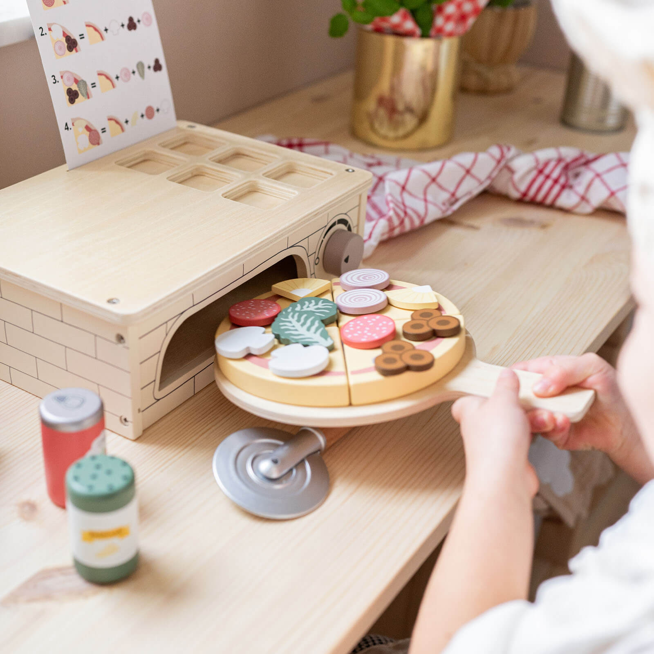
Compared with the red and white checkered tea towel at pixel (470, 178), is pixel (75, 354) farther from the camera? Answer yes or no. No
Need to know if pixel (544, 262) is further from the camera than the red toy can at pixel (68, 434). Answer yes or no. Yes
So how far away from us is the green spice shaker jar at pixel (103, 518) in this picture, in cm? 62.1 cm
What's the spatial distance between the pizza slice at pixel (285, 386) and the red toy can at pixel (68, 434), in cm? 13.4 cm
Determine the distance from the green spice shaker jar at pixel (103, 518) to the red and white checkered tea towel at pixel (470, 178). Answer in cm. 57.7 cm
